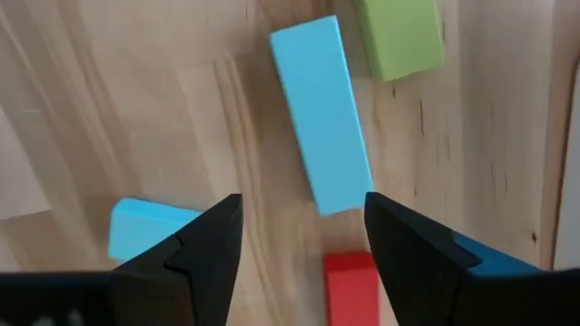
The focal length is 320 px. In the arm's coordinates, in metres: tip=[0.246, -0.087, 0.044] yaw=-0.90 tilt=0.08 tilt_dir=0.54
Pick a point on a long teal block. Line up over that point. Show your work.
Long teal block: at (320, 114)
Where the gripper would land: (296, 156)
Gap right in the image ≈ 0.009 m
Gap up in the image ≈ 0.025 m
Image right, in the arm's axes = (cos(yaw), sin(yaw)) = (cos(-0.90), sin(-0.90)) = (0.622, -0.783)
Image up, in the arm's axes = (-sin(yaw), cos(yaw)) = (0.783, 0.622)
Move = gap right × image right + gap up × image up = 0.009 × (0.622, -0.783) + 0.025 × (0.783, 0.622) = (0.025, 0.009) m
New position = tip + move = (0.246, -0.087) + (0.025, 0.009) = (0.271, -0.078) m
Distance to move = √(0.025² + 0.009²) = 0.027 m
Lined up before the move (within 0.02 m)? 0.027 ≥ 0.02, so no
